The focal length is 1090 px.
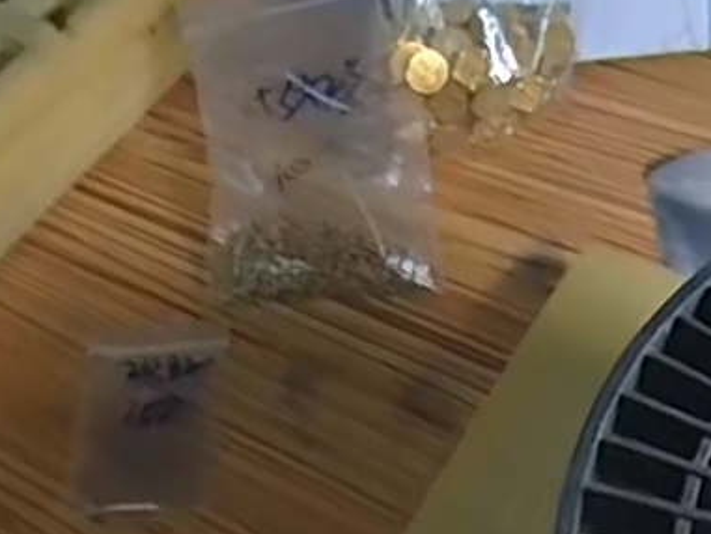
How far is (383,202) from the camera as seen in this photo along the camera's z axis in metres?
0.322

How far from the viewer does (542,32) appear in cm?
32.6

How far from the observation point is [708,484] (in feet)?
0.408

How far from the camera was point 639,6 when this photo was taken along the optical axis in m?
0.351

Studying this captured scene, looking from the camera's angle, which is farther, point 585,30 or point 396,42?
point 585,30

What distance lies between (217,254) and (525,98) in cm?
10.4

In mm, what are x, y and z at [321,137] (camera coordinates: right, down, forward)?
(-10, -39, 330)

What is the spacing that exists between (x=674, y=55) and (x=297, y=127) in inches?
5.06

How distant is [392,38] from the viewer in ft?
1.057

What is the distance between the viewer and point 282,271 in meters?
0.322

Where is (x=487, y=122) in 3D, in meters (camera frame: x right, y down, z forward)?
(0.040, -0.044, 0.332)

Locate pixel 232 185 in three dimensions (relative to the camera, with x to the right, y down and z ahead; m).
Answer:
(-0.038, -0.025, 0.336)

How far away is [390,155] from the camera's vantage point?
0.326 metres

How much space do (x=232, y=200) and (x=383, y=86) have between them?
0.189 ft

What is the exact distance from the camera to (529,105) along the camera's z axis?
328 millimetres

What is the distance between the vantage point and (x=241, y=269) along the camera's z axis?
12.80 inches

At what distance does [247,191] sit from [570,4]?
118mm

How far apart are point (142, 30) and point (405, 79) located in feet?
0.308

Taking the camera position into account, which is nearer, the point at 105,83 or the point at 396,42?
the point at 396,42

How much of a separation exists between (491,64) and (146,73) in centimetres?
12.2
